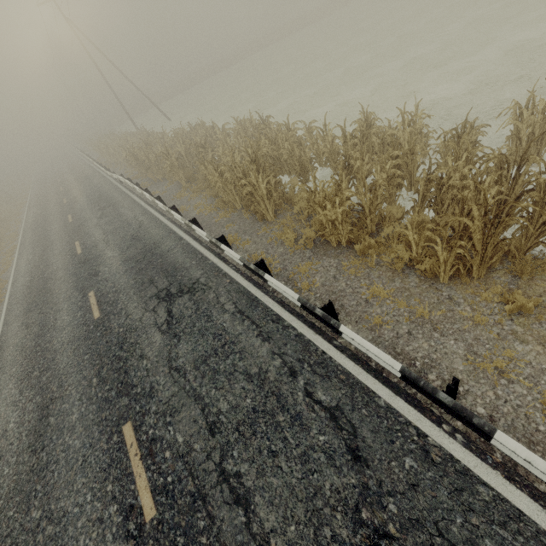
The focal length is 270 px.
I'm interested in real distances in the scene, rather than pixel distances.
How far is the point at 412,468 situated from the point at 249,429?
2305 millimetres

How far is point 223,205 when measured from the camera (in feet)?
35.0

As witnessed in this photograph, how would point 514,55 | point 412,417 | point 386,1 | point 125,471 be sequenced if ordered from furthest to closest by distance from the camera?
point 386,1 > point 514,55 > point 125,471 > point 412,417

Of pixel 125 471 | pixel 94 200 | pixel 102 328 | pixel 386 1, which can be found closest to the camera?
pixel 125 471

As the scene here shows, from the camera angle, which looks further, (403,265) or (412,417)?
(403,265)

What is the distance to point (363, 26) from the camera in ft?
101

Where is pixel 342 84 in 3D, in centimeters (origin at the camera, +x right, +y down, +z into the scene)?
(472, -1282, 1852)

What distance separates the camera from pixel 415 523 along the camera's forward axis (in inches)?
119

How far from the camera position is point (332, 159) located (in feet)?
31.4

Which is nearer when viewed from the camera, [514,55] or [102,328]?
[102,328]

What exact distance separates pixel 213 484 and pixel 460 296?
501 cm

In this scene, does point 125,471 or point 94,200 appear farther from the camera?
point 94,200

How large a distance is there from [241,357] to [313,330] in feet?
4.91

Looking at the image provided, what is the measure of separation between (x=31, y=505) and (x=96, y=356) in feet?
9.52

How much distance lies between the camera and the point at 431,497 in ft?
10.3

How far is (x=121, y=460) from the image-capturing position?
4.74 meters

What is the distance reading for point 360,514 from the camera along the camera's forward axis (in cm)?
322

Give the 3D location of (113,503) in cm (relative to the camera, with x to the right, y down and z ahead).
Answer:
(-252, 364, 430)

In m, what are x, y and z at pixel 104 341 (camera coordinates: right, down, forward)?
(-4.45, 1.81, 7.20)

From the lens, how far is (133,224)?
12430mm
